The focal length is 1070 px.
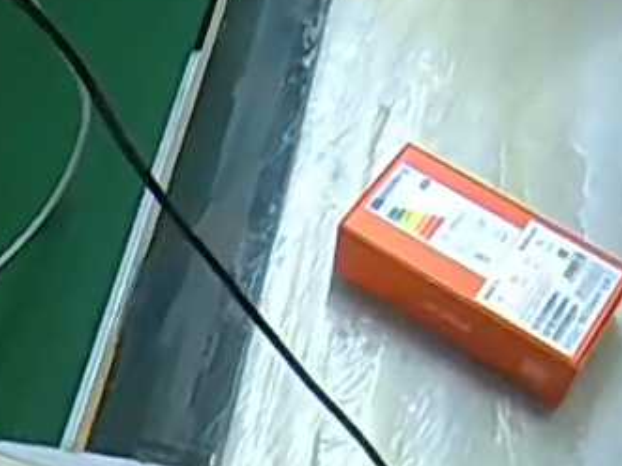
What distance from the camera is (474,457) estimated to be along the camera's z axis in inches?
26.95

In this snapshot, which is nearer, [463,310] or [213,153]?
[463,310]

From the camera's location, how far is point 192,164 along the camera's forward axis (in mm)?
793

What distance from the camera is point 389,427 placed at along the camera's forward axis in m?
0.687

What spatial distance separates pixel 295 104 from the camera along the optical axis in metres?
0.847

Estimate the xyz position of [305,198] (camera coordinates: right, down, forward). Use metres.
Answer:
(-0.004, -0.026, 0.794)

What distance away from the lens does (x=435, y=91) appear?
84.6 centimetres

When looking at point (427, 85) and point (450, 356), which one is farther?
point (427, 85)

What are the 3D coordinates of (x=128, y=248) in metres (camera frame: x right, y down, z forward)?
(-0.125, 0.011, 0.742)

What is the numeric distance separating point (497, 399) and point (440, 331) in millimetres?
58

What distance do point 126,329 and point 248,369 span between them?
3.72 inches

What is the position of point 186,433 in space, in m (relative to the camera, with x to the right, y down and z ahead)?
(-0.079, 0.127, 0.685)

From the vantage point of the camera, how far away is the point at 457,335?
710 millimetres

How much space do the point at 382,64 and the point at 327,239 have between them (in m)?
0.184

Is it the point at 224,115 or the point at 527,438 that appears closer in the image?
the point at 527,438

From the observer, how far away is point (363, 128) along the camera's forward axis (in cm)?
83.7

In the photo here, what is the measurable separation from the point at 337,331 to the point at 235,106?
0.210 m

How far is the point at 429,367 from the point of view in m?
0.712

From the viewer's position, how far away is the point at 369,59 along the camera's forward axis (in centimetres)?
88.2

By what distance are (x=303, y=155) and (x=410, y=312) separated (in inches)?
6.68

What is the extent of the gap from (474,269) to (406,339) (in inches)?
2.74
